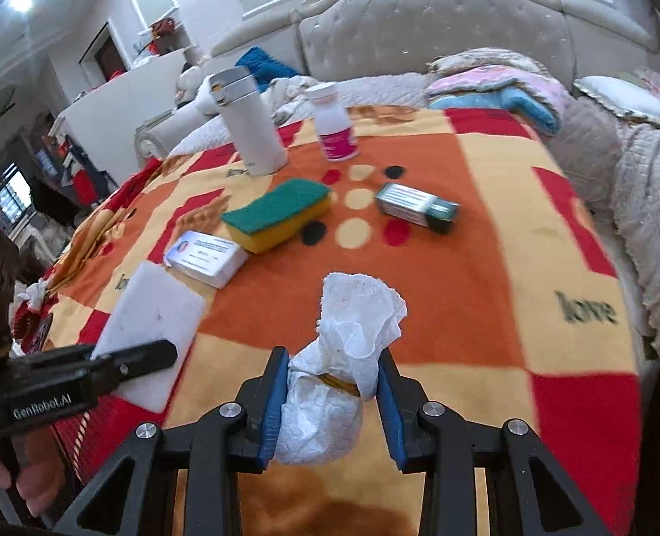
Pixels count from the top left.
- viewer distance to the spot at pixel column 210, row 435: 0.062 m
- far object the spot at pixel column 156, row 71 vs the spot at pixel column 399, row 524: the spot at pixel column 156, row 71
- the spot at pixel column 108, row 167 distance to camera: 1.266 m
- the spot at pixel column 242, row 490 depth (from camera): 0.128 m
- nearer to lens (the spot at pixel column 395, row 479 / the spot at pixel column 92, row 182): the spot at pixel column 395, row 479
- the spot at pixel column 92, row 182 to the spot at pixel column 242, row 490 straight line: 1.777 m
